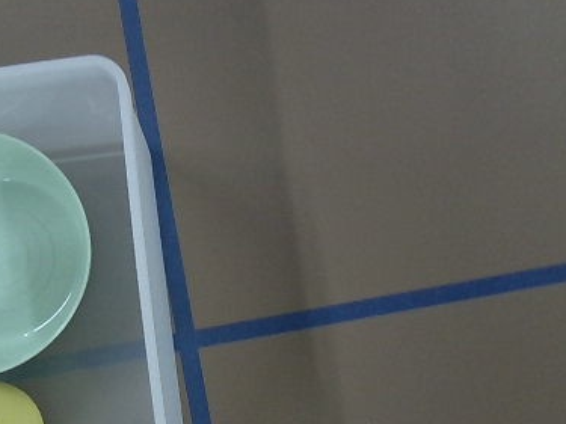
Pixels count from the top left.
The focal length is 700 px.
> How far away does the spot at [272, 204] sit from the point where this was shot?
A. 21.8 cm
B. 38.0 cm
B
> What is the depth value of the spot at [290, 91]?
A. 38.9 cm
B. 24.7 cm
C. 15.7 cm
A
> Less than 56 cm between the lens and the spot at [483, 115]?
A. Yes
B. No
A
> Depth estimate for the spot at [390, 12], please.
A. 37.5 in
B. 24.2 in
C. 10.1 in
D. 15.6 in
D
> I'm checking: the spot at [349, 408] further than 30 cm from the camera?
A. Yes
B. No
A
